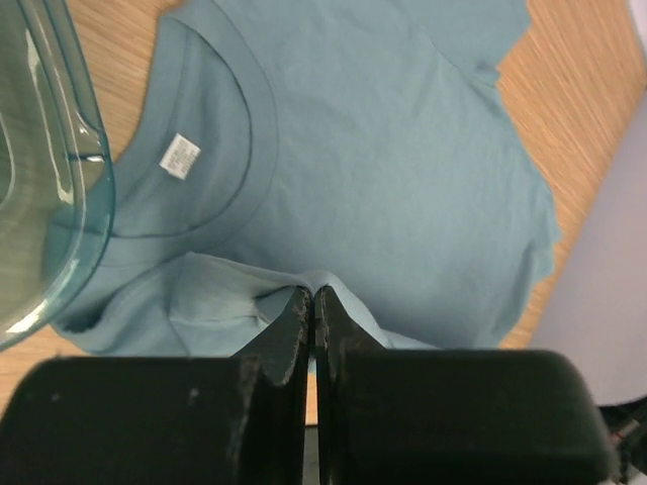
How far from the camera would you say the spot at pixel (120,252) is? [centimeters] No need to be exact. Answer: Estimated at 27 cm.
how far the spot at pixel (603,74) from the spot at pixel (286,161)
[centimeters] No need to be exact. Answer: Best guess: 60 cm.
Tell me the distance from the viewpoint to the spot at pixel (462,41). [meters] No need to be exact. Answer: Close to 0.41 m.
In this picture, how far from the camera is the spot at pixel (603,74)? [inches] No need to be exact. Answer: Approximately 25 in.
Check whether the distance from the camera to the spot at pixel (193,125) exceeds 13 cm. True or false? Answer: true
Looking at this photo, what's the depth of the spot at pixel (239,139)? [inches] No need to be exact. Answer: 12 in or so.
